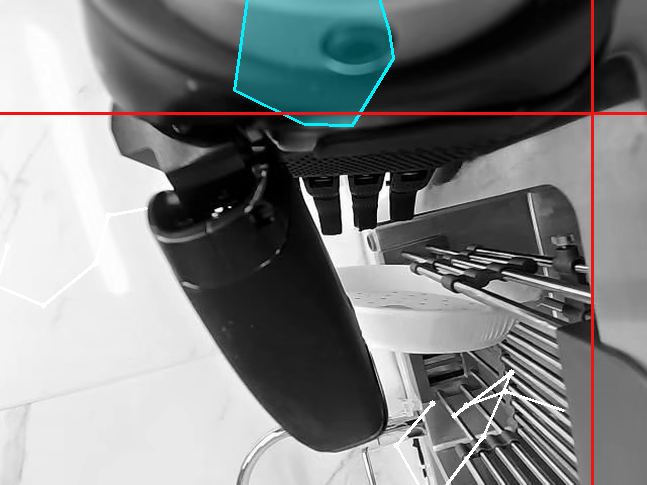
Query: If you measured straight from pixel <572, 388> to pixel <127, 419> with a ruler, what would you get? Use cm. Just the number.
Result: 66.7
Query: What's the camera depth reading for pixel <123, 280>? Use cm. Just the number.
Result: 53.1
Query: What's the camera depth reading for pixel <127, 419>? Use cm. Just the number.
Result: 54.0
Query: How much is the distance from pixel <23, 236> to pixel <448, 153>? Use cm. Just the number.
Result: 69.6
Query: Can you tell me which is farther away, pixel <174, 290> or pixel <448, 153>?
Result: pixel <174, 290>
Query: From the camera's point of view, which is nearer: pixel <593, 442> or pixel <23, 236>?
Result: pixel <593, 442>
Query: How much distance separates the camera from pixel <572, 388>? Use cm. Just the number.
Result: 8.8
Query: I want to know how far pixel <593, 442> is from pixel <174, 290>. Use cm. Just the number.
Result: 57.1
